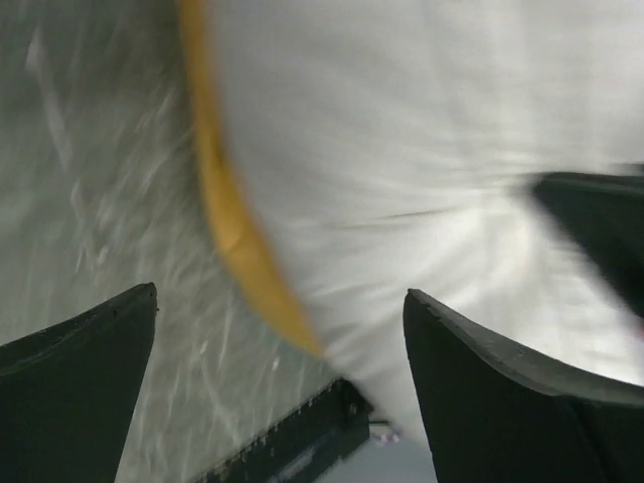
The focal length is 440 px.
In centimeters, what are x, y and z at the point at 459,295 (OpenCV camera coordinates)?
(6.8, 2.7, 22.1)

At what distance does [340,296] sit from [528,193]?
0.11 meters

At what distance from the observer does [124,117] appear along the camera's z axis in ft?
1.22

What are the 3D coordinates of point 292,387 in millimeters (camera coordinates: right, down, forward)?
(-38, 183, 540)

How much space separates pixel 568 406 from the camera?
0.202 ft

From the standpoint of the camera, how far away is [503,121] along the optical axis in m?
0.19

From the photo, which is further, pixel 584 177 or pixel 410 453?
pixel 410 453

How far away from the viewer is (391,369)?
24.1 centimetres

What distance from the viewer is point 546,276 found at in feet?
0.71

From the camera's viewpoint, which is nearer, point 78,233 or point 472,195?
point 472,195

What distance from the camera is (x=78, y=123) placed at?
344 millimetres

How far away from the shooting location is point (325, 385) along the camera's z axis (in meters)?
0.58

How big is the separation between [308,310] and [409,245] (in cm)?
8.0

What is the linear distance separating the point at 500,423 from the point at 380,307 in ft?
0.50

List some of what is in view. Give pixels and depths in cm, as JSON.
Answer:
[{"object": "pillow", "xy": [434, 151], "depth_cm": 19.5}]

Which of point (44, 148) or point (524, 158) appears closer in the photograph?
point (524, 158)

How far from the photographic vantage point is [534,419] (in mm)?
70

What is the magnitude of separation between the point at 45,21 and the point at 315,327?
31.2 cm
